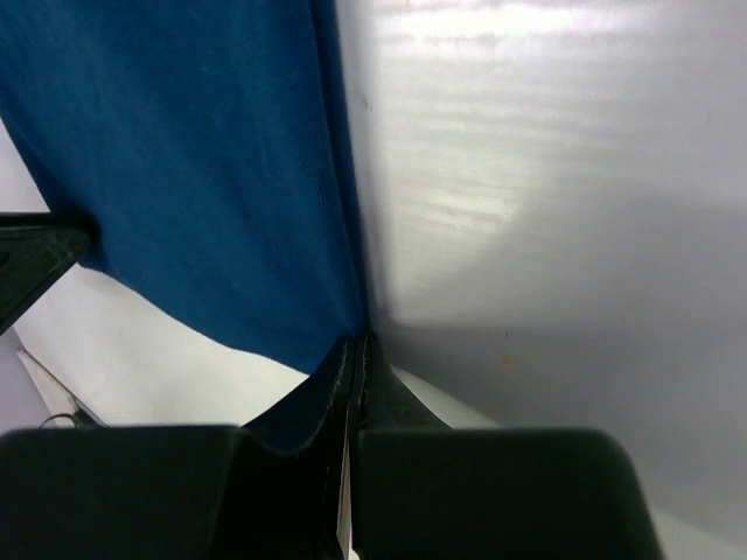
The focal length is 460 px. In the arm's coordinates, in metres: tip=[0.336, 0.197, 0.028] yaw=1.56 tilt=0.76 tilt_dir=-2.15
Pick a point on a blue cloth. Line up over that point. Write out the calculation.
Blue cloth: at (182, 121)
Going straight down, the gripper lands at: (364, 339)
Error right in the image ≈ -0.072 m
Error up in the image ≈ 0.063 m
Image right, in the arm's axes = (cos(yaw), sin(yaw)) = (cos(1.56), sin(1.56)) = (0.011, 1.000)
Image up, in the arm's axes = (-sin(yaw), cos(yaw)) = (-1.000, 0.011)
Move = error right × image right + error up × image up = -0.072 × (0.011, 1.000) + 0.063 × (-1.000, 0.011) = (-0.064, -0.071) m
Target = tip + move = (0.336, 0.197) + (-0.064, -0.071) = (0.272, 0.126) m
Distance to move = √((-0.064)² + (-0.071)²) = 0.096 m
Lined up before moving (within 0.02 m)? 0.096 ≥ 0.02, so no
